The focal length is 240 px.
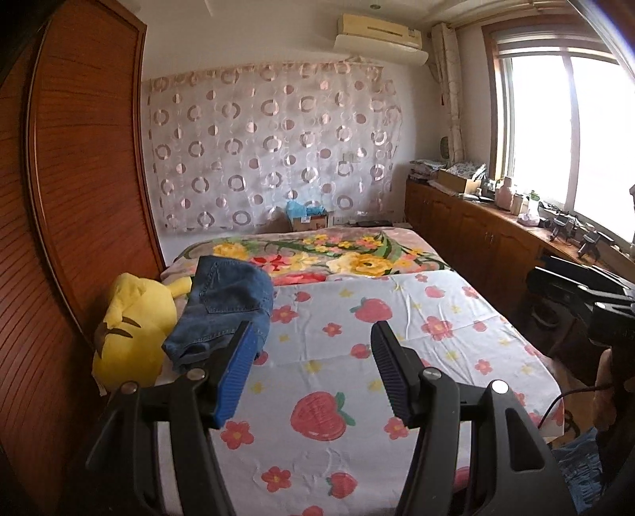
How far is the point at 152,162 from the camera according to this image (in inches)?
64.68

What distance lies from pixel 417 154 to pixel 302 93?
1241 mm

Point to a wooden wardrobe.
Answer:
(79, 199)

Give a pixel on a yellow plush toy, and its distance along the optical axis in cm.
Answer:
(131, 329), 47.3 cm

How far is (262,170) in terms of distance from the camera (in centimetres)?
192.4

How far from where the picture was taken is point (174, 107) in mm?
1471

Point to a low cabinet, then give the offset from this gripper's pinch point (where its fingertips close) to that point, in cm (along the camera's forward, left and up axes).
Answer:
(476, 237), offset (128.7, -112.5, 20.7)

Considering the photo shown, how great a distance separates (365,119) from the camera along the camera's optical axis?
1.838 meters

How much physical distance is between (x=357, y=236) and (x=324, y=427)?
1.318m

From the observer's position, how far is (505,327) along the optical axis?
377mm

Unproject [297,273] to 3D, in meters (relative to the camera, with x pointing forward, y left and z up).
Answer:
(1.125, 0.084, -0.051)

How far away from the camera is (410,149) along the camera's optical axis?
2054 mm

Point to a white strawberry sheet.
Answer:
(397,337)

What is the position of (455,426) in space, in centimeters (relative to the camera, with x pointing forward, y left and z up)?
(4.9, -4.0, -4.7)

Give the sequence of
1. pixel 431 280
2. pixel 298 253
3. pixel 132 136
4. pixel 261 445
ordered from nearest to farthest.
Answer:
pixel 261 445
pixel 431 280
pixel 132 136
pixel 298 253

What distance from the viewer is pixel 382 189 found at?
2156 millimetres

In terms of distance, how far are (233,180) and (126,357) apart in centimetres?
177.3

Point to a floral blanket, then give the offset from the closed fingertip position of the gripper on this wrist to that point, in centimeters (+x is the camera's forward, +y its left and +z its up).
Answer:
(337,254), offset (116.5, -12.0, 7.8)

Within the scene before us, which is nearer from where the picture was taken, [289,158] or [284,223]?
[289,158]

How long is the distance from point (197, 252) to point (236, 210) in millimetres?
855

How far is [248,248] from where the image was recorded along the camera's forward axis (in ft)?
4.486

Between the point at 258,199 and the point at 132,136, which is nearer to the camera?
the point at 132,136
